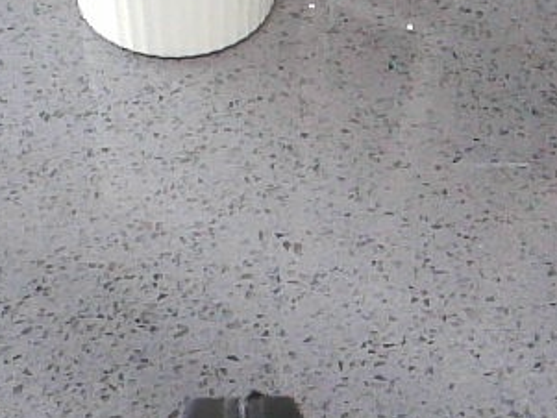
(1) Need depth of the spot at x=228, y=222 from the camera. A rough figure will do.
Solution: 29 cm
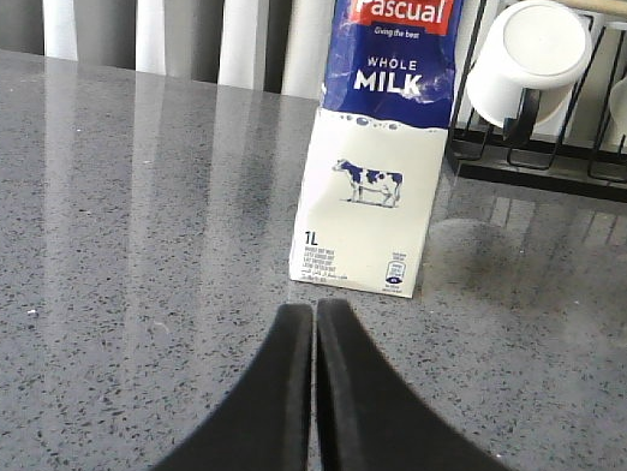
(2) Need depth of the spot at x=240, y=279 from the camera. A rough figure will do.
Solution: 35 cm
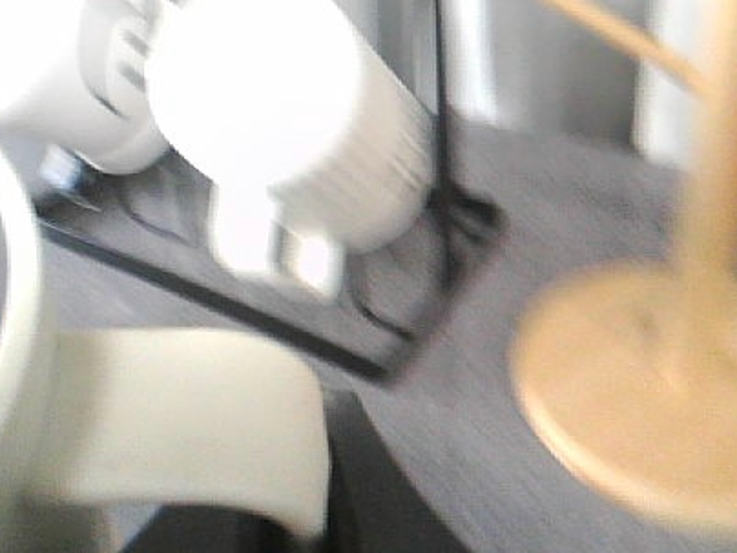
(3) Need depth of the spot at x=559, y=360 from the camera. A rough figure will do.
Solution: 39 cm
